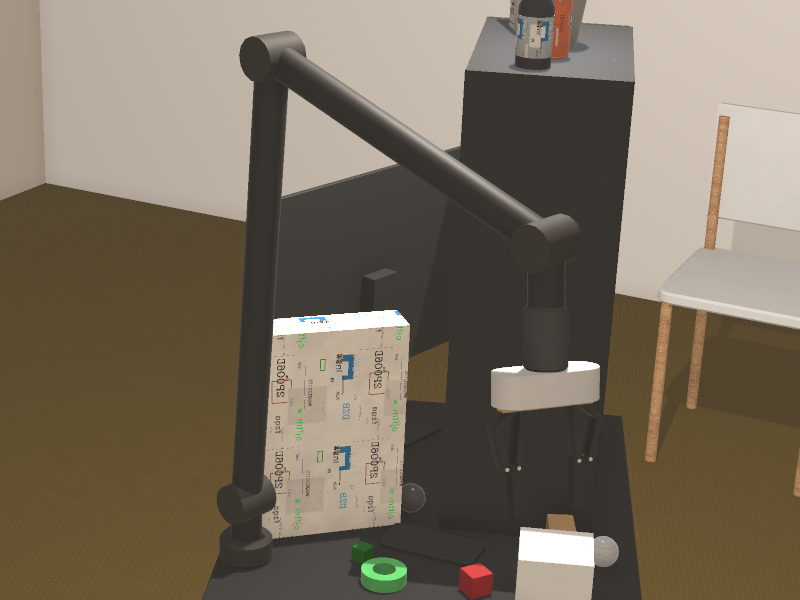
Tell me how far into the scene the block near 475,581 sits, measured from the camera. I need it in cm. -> It's 219 cm away.
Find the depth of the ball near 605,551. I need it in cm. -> I'd say 227 cm.
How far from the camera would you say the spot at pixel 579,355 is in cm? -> Maybe 226 cm.
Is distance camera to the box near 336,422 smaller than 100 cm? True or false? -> false
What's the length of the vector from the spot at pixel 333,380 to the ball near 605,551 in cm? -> roughly 44 cm
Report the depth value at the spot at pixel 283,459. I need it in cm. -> 229 cm.
